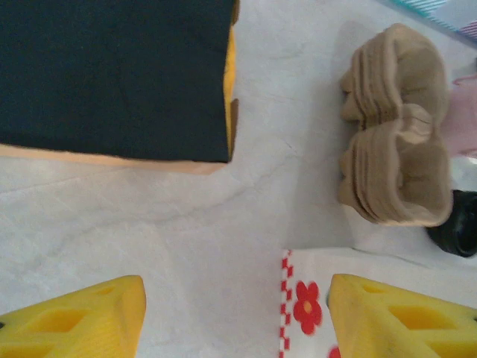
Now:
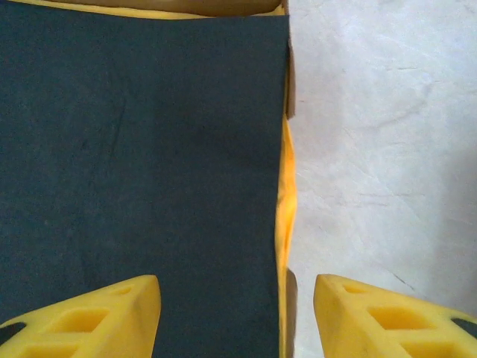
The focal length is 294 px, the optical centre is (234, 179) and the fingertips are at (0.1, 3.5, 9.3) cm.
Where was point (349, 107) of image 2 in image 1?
[262, 44]
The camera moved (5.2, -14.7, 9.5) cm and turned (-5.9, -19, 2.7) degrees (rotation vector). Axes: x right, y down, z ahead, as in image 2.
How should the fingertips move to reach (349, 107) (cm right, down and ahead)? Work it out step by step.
Match in image 1: (262, 44)
Lens distortion: small
With the camera's turn undone = (262, 44) rotated by (5.9, 19, -2.7) degrees = (364, -14)
Disparity in y = -14 - 107 = -121 px
Pixels from centre = -14 - 179 = -193 px
Depth = (focal length * move down - pixels from centre * move ahead) / disparity = (294 * (-14.7) - (-193) * 9.5) / (-121) = (-4321.8 - (-1833.5)) / (-121) = -2488.3 / (-121) = 20.6 cm
Right of the camera = (x - centre x) * depth / focal length = (349 - 234) * 20.6 / 294 = 8.1 cm
Down from the camera = (y - centre y) * depth / focal length = (107 - 179) * 20.6 / 294 = -5.0 cm
Offset = (right, down, depth) - fingertips = (8.1, -5.0, 20.6) - (0.1, 3.5, 9.3) = (8.0, -8.5, 11.3) cm
Would closing now pinch that exact spot? no
